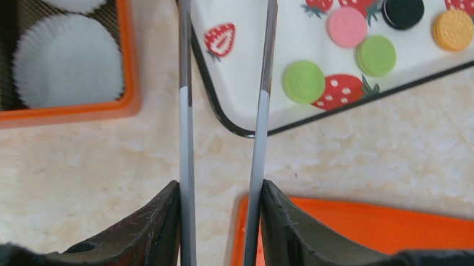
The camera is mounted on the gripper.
In a list sorted by decreasing x-coordinate, would an object exactly at the image centre come after or before the pink cookie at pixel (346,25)?
[A] after
[B] before
A
If I flick the pink cookie sideways toward whichever left-or-right border of the image is farthest, does it go left or right?
[A] left
[B] right
A
To push the black disc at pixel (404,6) off the nearer of the photo's left and right edges, which side of it do I poke, right or left?
[A] left
[B] right
A
